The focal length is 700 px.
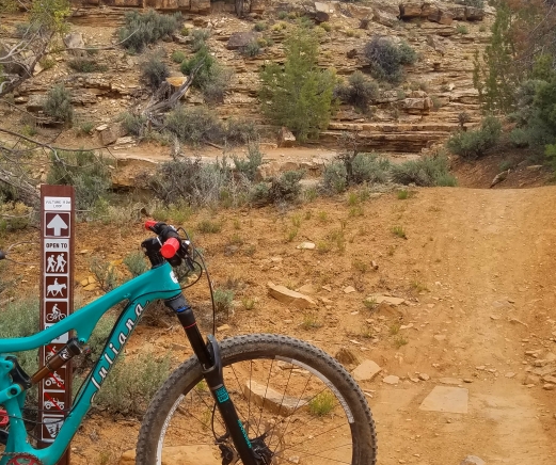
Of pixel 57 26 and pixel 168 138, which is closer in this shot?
pixel 57 26

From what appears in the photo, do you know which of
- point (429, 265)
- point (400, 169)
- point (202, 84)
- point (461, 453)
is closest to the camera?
point (461, 453)

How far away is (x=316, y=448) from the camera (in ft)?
13.7

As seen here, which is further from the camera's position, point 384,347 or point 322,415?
point 384,347

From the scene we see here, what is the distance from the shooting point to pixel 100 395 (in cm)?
422

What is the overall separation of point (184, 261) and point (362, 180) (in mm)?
8509

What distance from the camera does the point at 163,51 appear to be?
24249 millimetres

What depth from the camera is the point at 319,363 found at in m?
2.54

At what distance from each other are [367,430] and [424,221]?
6.59 meters

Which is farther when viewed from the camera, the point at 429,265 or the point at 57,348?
the point at 429,265

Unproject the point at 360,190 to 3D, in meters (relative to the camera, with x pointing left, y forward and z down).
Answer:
(-1.22, 10.44, -0.63)

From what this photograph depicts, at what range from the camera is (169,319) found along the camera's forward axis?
6.09 meters

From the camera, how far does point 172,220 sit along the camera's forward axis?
30.0 feet

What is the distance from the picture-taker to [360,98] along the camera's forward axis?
923 inches

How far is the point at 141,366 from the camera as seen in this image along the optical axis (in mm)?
4518

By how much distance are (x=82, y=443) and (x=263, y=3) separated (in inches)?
1083

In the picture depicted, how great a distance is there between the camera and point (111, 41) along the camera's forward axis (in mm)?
24690

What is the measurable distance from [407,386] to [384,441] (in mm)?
1071

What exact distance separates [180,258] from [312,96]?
18715 millimetres

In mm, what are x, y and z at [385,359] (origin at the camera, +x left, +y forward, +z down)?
(-878, 5746, 1039)

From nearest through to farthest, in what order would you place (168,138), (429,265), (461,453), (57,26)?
(461,453) < (57,26) < (429,265) < (168,138)

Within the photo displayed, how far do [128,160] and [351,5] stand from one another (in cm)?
1893

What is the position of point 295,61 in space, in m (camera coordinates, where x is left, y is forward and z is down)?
(-0.51, 20.72, -5.10)
